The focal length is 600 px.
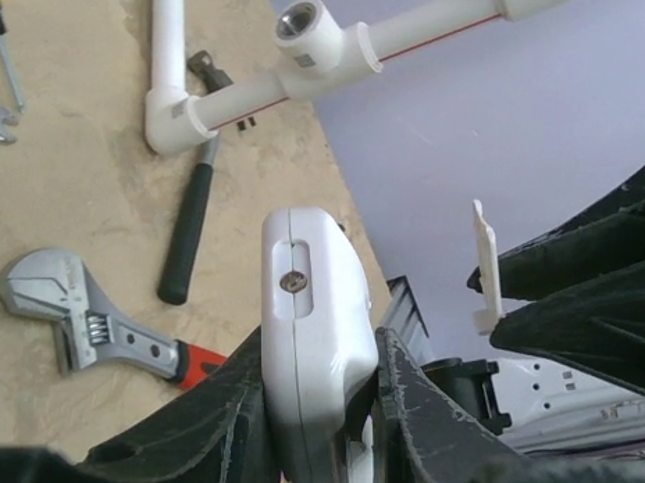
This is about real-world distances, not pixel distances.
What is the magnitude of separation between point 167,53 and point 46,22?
94mm

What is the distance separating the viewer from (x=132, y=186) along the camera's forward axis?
0.426 meters

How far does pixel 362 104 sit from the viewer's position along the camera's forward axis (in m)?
0.798

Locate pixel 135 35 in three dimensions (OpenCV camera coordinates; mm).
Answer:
(-147, -163, 481)

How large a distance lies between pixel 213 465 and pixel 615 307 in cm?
18.7

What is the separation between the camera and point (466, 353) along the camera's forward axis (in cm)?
86.3

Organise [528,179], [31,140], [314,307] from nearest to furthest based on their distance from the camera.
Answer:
[314,307] < [31,140] < [528,179]

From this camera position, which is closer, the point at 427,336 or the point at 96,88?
the point at 96,88

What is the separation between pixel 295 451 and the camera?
108 mm

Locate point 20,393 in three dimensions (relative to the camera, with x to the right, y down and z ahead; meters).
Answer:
(-0.150, 0.076, 0.308)

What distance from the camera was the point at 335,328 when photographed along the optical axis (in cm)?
10.6

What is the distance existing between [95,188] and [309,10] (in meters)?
0.177

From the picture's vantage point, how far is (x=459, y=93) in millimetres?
749

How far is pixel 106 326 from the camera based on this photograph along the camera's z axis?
354mm

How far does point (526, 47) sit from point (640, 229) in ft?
1.753

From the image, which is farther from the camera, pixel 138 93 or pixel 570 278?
pixel 138 93

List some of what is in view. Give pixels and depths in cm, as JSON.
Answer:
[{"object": "remote control", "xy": [314, 304], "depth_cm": 10.9}]

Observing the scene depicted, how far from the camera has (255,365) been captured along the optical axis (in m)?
0.117
